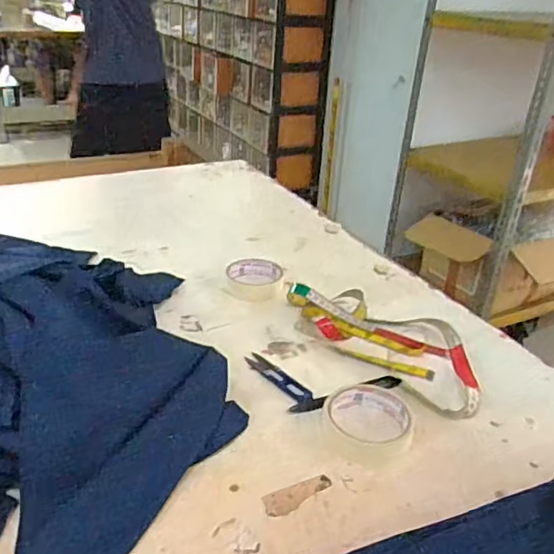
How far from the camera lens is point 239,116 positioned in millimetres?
2626

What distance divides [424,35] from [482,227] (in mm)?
649

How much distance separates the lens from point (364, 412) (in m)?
0.591

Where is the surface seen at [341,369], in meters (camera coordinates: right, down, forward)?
(0.074, 0.106, 0.652)

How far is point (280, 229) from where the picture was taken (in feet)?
3.261

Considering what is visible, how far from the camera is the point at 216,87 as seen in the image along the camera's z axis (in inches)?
105.08

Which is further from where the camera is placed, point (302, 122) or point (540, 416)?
point (302, 122)

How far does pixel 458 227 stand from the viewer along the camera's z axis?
188.6cm

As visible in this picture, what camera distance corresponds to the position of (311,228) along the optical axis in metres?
1.009

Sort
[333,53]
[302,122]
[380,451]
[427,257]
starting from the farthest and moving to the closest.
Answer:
[302,122], [333,53], [427,257], [380,451]

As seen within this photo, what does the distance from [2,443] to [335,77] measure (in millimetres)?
2166

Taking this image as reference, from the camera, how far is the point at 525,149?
1593 mm

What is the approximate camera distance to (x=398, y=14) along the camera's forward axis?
1965mm

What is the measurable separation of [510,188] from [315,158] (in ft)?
3.502

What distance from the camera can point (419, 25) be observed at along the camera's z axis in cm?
187.2

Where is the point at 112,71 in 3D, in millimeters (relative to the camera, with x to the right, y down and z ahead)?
(-532, -666, 1835)

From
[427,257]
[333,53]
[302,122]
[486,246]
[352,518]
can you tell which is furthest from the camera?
[302,122]

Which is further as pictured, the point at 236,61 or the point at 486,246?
the point at 236,61

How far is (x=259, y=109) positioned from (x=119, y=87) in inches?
30.77

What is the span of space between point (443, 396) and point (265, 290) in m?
0.291

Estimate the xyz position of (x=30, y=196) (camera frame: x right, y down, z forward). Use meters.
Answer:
(-0.466, -0.152, 1.072)

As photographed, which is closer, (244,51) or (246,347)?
(246,347)

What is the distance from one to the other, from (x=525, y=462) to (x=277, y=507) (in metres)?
0.244
